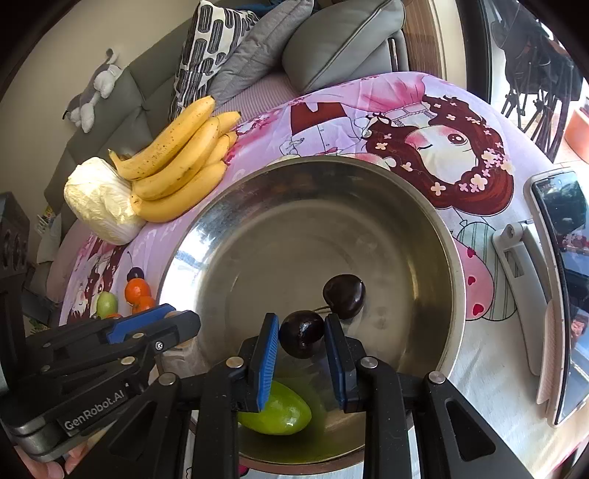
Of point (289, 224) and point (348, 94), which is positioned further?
point (348, 94)

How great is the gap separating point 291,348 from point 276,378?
0.044 metres

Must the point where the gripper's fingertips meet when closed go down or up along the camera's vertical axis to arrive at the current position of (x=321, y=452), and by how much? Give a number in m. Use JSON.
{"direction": "down", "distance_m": 0.067}

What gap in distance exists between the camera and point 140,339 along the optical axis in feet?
0.292

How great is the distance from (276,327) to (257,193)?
0.135 meters

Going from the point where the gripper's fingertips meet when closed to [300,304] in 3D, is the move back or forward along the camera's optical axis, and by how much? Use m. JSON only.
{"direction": "forward", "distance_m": 0.032}

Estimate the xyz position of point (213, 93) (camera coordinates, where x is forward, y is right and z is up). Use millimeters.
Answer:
(426, -215, 420)

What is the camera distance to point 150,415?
0.164 ft

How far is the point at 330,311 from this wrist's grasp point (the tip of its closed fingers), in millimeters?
26

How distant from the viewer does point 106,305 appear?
24.0 cm

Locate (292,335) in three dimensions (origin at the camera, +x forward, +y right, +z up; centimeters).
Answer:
(11.6, -0.3, -4.0)

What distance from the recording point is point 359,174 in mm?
160

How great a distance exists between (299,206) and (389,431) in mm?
183

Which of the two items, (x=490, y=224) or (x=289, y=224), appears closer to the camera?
(x=490, y=224)

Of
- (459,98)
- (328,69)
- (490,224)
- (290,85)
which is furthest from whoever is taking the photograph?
(290,85)

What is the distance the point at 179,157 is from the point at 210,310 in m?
0.208

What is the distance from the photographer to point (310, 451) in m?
0.093

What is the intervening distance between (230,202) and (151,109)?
3.589 ft

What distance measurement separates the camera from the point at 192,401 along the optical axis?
63mm

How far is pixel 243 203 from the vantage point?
8.18 inches

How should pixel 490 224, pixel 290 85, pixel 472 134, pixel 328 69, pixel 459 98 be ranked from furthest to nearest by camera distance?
pixel 290 85 > pixel 328 69 > pixel 459 98 > pixel 472 134 > pixel 490 224

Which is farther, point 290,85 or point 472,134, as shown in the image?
point 290,85

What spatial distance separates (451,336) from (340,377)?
2.40 inches

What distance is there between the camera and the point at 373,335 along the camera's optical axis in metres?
0.131

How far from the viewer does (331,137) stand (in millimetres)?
238

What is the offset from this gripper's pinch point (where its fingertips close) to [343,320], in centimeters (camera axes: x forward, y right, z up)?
(1.5, 2.8, -0.4)

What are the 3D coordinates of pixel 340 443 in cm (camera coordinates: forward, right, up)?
(9.1, 2.3, -9.9)
